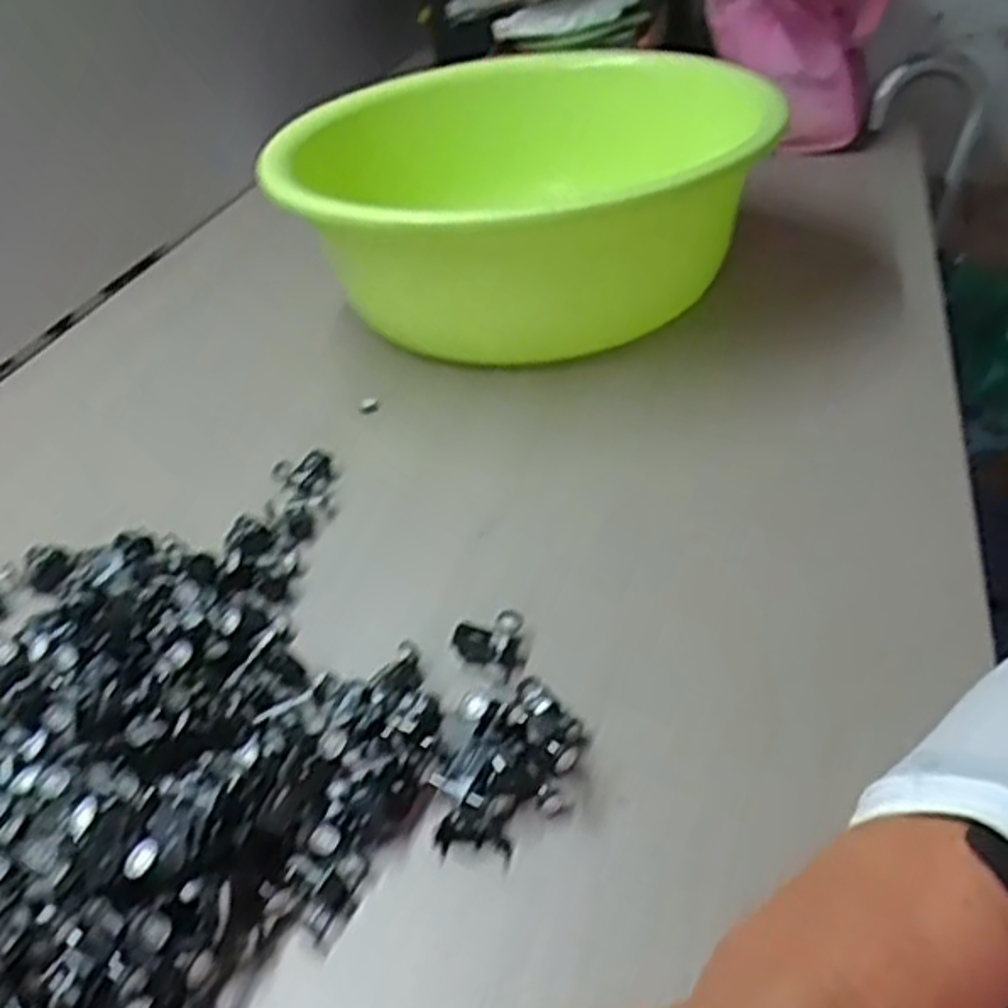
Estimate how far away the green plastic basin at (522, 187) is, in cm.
66.1
